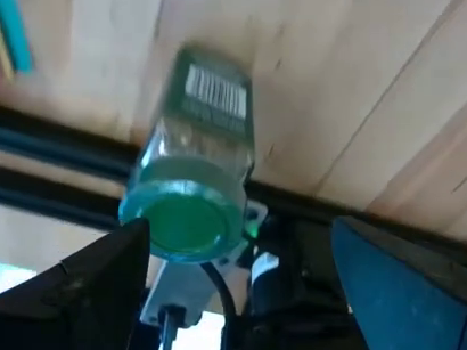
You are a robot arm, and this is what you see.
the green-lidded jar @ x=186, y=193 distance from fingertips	0.024 m.
